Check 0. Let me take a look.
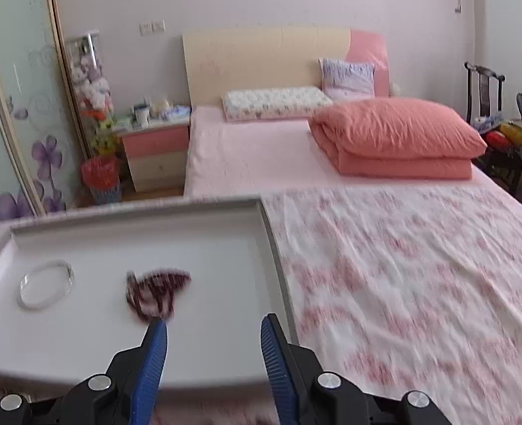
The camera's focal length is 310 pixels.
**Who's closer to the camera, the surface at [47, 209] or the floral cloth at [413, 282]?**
From the camera's viewpoint, the closer of the surface at [47, 209] and the floral cloth at [413, 282] is the floral cloth at [413, 282].

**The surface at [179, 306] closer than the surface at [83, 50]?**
yes

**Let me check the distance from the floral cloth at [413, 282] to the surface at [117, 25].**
Between the floral cloth at [413, 282] and the surface at [117, 25], the distance is 222.7 centimeters.

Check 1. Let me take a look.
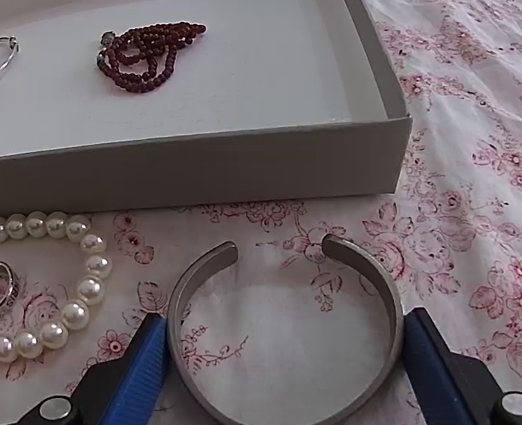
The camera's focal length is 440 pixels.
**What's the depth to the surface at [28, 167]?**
From the viewpoint of this photo, the surface at [28, 167] is 12.8 centimeters away.

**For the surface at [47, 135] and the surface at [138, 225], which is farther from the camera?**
Between the surface at [47, 135] and the surface at [138, 225], the greater distance from the camera belongs to the surface at [47, 135].

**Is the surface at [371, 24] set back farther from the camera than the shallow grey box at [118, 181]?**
yes

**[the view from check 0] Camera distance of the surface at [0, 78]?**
From where the picture was taken, the surface at [0, 78] is about 98.6 centimeters away.

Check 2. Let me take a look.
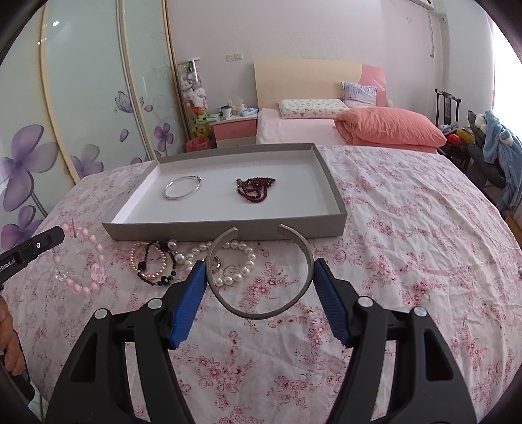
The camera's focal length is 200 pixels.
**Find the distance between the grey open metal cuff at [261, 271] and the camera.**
As far as I can tell, the grey open metal cuff at [261, 271] is 19.2 centimeters from the camera.

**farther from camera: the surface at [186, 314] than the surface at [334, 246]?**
no

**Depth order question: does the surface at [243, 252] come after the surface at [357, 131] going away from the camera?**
no

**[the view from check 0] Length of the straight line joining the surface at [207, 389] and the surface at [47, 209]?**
The distance of the surface at [207, 389] from the surface at [47, 209] is about 176.6 centimeters.

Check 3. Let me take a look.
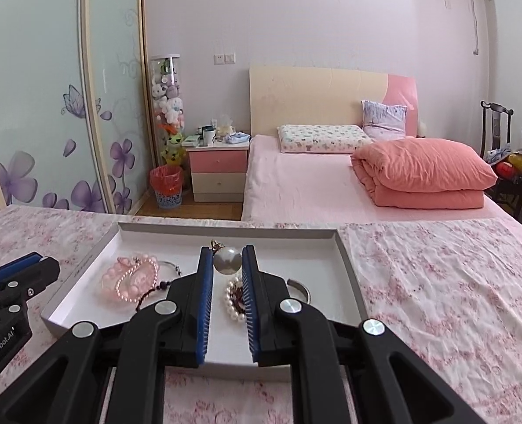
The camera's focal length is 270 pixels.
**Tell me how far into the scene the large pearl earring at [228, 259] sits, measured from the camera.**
The distance between the lens and the large pearl earring at [228, 259] is 12.2 centimeters.

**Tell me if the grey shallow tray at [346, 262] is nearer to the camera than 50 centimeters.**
yes

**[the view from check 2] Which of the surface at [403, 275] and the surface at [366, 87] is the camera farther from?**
Between the surface at [403, 275] and the surface at [366, 87], the more distant from the lens is the surface at [366, 87].

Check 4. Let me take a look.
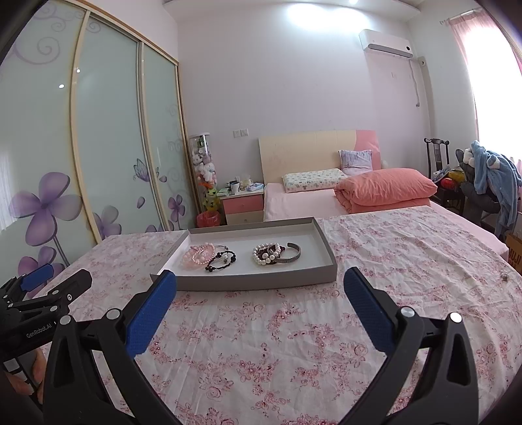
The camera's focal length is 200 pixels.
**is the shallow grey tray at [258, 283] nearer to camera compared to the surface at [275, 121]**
yes

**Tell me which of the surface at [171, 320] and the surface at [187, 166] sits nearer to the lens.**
In this photo, of the surface at [171, 320] and the surface at [187, 166], the one closer to the camera is the surface at [171, 320].

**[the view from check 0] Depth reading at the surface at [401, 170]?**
The photo places the surface at [401, 170] at a depth of 107.5 centimeters.

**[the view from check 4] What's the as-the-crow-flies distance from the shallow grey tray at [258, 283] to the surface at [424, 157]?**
The real-world distance between the shallow grey tray at [258, 283] and the surface at [424, 157] is approximately 315.1 centimeters.

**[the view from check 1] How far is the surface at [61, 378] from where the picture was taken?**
In camera coordinates, the surface at [61, 378] has a depth of 11.5 centimeters.

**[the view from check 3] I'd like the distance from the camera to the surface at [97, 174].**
The surface at [97, 174] lies at roughly 142.8 centimeters from the camera.

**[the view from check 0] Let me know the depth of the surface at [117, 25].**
The camera sees the surface at [117, 25] at a depth of 164.5 centimeters.

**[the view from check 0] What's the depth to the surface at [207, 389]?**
Measured from the camera, the surface at [207, 389] is 14.9 centimeters away.

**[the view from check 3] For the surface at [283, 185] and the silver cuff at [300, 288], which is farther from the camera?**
Depth comparison of the surface at [283, 185] and the silver cuff at [300, 288]: the farther is the surface at [283, 185].

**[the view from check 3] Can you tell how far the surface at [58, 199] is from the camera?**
Seen from the camera, the surface at [58, 199] lies at a depth of 107.8 centimeters.

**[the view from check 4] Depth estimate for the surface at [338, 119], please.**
Relative to the camera, the surface at [338, 119] sits at a depth of 208.5 centimeters.

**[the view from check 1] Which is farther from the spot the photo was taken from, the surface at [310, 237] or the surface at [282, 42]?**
As for the surface at [310, 237] and the surface at [282, 42], the farther away is the surface at [282, 42].

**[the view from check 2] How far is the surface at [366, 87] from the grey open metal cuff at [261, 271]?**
distance from the surface at [366, 87] to the grey open metal cuff at [261, 271] is roughly 226.0 centimeters

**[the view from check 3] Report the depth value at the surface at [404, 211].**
Seen from the camera, the surface at [404, 211] lies at a depth of 108.2 centimeters.

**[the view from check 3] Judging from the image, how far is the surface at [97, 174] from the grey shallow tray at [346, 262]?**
Measured point to point, the surface at [97, 174] and the grey shallow tray at [346, 262] are 158.6 centimeters apart.

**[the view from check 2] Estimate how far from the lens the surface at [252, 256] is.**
As far as I can tell, the surface at [252, 256] is 20.0 centimeters from the camera.

